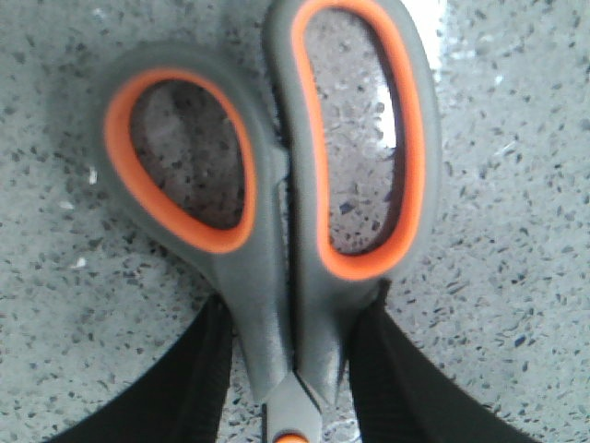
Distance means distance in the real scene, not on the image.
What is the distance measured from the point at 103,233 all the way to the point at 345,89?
0.237ft

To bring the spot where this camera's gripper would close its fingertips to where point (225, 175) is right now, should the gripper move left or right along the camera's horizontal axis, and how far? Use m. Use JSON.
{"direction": "left", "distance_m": 0.017}

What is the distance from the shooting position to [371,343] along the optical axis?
0.307 ft

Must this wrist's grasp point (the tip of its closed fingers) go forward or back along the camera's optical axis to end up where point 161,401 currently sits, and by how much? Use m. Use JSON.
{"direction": "back", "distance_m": 0.046}

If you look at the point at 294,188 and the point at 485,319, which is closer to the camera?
the point at 294,188

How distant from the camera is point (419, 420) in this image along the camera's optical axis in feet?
0.219

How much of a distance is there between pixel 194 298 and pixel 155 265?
0.56 inches

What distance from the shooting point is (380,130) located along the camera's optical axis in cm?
11.2

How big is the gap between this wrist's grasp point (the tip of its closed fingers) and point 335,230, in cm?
2.8

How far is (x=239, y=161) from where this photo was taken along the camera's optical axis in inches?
4.50

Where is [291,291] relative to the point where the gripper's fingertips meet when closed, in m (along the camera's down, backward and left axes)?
(-0.012, 0.007, 0.001)

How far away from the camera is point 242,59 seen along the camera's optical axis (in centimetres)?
10.7

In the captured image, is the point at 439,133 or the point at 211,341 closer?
the point at 211,341

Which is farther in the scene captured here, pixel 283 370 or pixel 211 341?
pixel 283 370

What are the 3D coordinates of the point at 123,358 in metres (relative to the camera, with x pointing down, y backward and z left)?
(0.044, -0.131, 0.049)

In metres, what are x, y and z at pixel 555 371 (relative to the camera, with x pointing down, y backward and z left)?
(0.048, -0.132, -0.074)

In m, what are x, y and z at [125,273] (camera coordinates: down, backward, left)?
(0.019, -0.124, 0.046)

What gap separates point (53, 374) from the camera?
0.436 feet

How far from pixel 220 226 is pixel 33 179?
4.8cm

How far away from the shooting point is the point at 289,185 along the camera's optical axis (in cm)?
10.6

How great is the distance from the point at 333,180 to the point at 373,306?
3.3cm

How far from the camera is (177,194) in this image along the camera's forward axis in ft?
0.383

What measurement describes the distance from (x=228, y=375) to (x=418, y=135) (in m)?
0.069

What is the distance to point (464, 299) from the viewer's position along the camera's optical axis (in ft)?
0.411

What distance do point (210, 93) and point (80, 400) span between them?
0.322 ft
